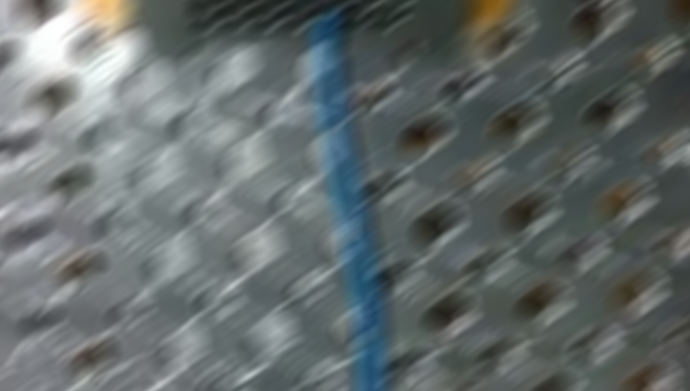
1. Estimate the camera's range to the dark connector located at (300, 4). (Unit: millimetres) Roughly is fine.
About 113 millimeters
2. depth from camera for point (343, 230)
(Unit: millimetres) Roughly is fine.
About 221 millimeters
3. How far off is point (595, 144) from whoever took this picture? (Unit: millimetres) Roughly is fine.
About 215 millimeters
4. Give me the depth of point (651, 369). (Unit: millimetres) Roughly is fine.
About 220 millimeters
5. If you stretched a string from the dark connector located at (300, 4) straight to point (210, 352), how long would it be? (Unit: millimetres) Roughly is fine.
About 127 millimeters
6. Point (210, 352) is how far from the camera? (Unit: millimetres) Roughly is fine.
About 224 millimeters
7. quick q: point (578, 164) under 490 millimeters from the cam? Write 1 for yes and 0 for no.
1
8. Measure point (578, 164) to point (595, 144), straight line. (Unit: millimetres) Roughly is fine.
About 5 millimeters
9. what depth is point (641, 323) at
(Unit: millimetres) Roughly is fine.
About 219 millimeters
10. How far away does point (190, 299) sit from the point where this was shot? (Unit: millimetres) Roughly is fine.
About 223 millimeters
